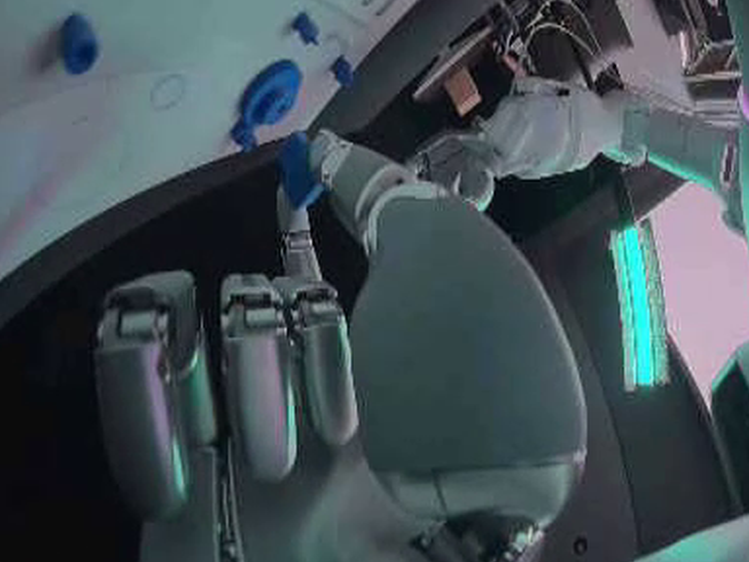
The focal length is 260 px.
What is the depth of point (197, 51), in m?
0.12
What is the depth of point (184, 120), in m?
0.15
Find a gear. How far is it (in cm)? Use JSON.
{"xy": [268, 96], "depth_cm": 19.7}
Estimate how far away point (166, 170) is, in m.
0.18
